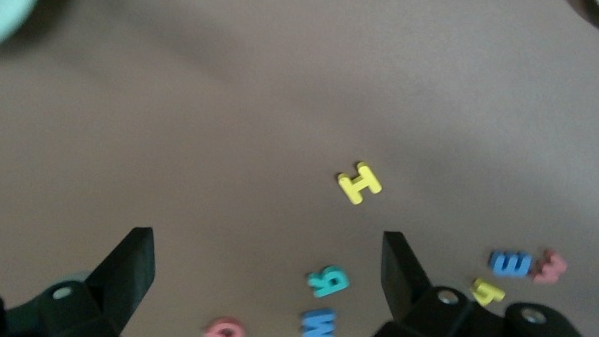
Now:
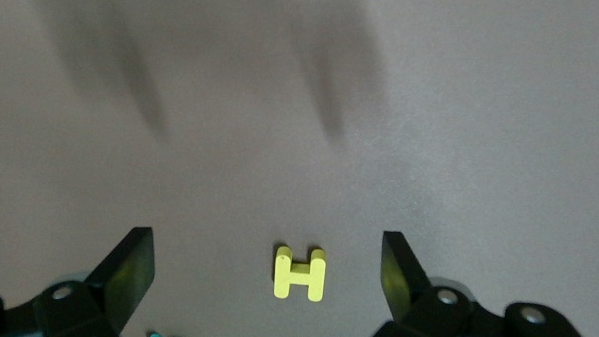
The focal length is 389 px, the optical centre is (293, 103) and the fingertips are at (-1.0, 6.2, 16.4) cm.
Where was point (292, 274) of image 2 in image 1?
[354, 185]
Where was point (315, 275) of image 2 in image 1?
[369, 178]
